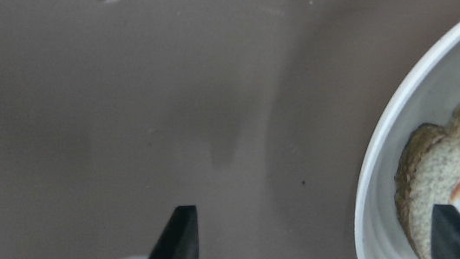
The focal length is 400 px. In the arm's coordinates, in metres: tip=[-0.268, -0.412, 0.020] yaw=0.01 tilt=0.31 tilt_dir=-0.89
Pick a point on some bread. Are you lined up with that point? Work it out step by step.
Bread: pixel (440, 160)
Going straight down, the gripper lands at: (295, 178)
Offset right in the picture ~ 0.061 m
Offset up in the picture ~ 0.012 m
Picture right, in the arm's axes = (cos(yaw), sin(yaw)) = (cos(0.01), sin(0.01)) = (1.000, 0.010)
Picture up, in the arm's axes = (-sin(yaw), cos(yaw)) = (-0.010, 1.000)
Move = offset right * picture right + offset up * picture up = 0.061 * (1.000, 0.010) + 0.012 * (-0.010, 1.000) = (0.061, 0.013) m
Goal = tip + move = (-0.268, -0.412) + (0.061, 0.013) = (-0.207, -0.399) m
Length of the move = sqrt(0.061**2 + 0.013**2) = 0.062 m
Lined up (within 0.02 m)? 0.062 >= 0.02, so no
